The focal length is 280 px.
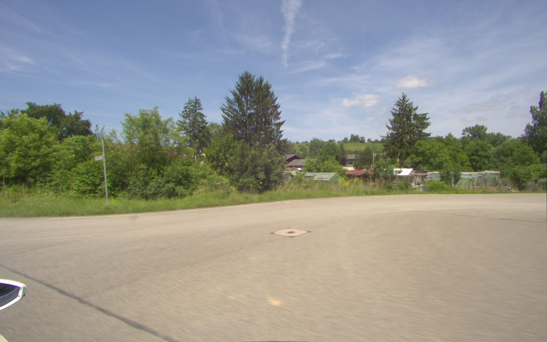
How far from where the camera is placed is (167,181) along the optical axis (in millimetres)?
16131

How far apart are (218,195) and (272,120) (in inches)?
2047

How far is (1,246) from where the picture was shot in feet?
19.5

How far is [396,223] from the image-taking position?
837cm

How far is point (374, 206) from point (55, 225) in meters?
12.2

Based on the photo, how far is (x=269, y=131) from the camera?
61.6m

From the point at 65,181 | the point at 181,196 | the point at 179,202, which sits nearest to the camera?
the point at 179,202

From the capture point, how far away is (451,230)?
7275 millimetres

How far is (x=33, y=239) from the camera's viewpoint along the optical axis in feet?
21.6

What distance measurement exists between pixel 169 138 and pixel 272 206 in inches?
318

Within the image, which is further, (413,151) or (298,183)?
(413,151)

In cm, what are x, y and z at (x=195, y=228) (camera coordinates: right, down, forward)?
(-219, 139, 781)

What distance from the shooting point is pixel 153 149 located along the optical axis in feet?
53.2

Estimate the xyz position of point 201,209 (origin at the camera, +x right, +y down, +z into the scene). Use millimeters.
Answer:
(-3122, 1369, 12065)

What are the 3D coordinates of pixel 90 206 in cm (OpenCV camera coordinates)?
(-718, 112, 1094)

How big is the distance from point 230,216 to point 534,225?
29.9 ft

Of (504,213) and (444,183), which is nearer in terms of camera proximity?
(504,213)

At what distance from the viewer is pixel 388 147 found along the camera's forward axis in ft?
214

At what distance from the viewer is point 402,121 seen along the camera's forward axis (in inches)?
2403

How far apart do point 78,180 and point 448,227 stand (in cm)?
1884

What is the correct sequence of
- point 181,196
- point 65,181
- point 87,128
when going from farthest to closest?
point 87,128 > point 65,181 > point 181,196

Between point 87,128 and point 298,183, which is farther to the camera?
point 87,128

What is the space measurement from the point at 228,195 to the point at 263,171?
338 cm
